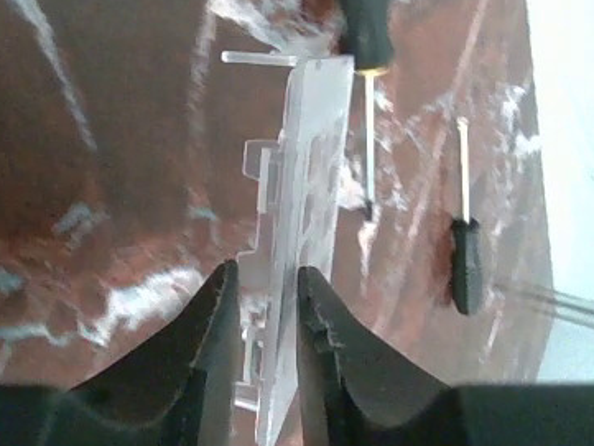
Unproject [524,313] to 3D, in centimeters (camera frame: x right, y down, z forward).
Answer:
(23.2, 9.2, 67.1)

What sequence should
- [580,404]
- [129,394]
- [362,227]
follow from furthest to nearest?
[362,227] → [129,394] → [580,404]

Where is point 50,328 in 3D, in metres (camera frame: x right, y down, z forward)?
(-0.054, 0.023, 0.139)

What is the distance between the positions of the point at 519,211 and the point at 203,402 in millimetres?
518

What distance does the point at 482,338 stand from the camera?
20.45 inches

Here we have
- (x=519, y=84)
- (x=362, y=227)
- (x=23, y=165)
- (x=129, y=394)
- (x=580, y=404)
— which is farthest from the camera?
(x=519, y=84)

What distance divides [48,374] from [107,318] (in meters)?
0.02

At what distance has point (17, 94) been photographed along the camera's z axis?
0.12 meters

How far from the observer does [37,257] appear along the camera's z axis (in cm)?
13.2

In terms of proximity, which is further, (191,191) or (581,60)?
(581,60)

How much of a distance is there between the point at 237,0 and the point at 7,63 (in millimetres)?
71

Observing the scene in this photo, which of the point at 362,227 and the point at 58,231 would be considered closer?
the point at 58,231

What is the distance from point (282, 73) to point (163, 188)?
5.8 centimetres

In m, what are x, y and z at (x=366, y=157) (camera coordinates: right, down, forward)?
(0.028, -0.027, 0.262)

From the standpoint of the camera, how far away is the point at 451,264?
1.320ft

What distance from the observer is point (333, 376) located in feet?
0.28

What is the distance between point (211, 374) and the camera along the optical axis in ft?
0.28

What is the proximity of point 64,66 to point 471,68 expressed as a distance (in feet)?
0.90

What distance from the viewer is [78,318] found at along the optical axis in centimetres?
14.5

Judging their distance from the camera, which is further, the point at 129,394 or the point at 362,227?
the point at 362,227

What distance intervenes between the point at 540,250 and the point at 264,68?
0.57 metres

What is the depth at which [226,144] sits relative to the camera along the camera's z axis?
7.00 inches

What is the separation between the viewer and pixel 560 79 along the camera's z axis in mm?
517
